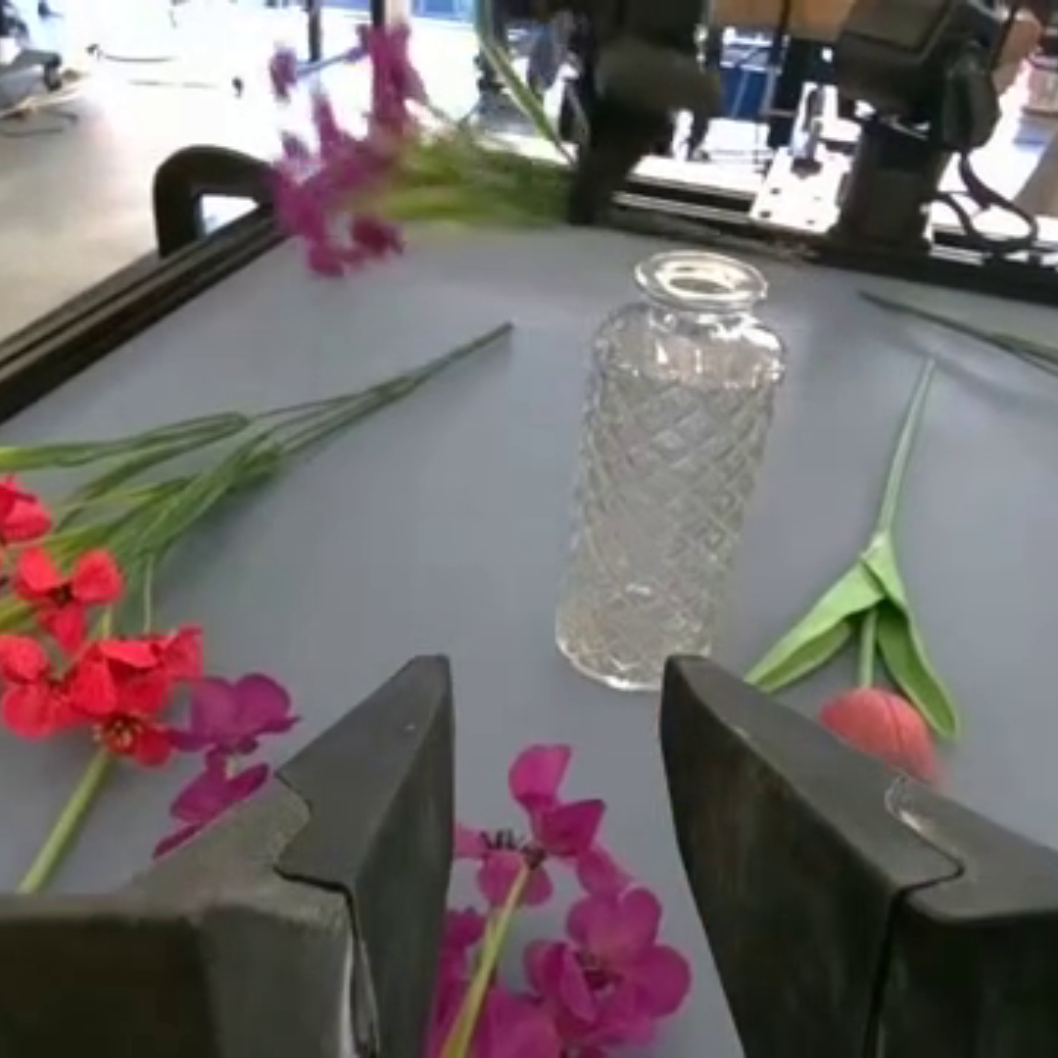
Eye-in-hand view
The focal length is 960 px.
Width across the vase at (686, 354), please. 2.0in
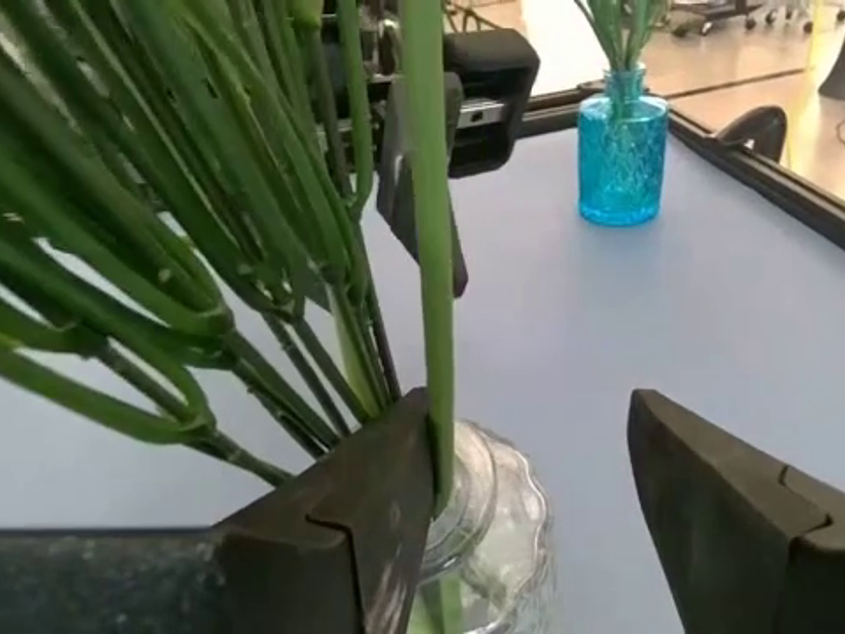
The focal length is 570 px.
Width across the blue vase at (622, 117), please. 2.4in
